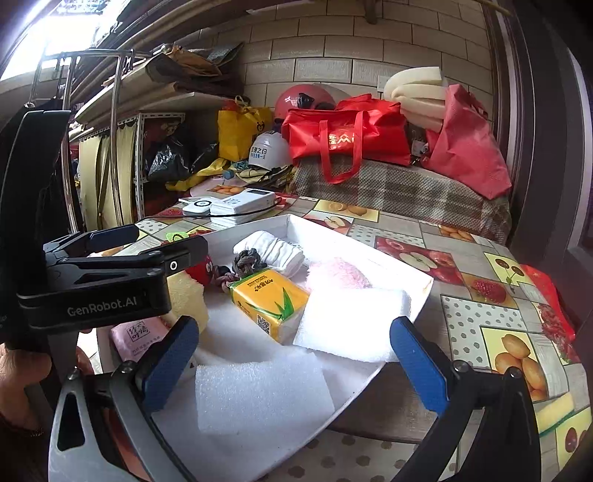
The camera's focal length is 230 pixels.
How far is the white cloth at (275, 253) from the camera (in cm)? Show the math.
Real span ≈ 8.2 cm
Opposite edges: (243, 239), (301, 265)
Span in the image = √((301 - 243)² + (265 - 239)²) = 64 px
Distance = focal length × real span / span in the image = 230 × 8.2 / 64 = 29.5 cm
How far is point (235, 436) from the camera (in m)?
0.111
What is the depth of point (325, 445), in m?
0.112
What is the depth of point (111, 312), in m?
0.069
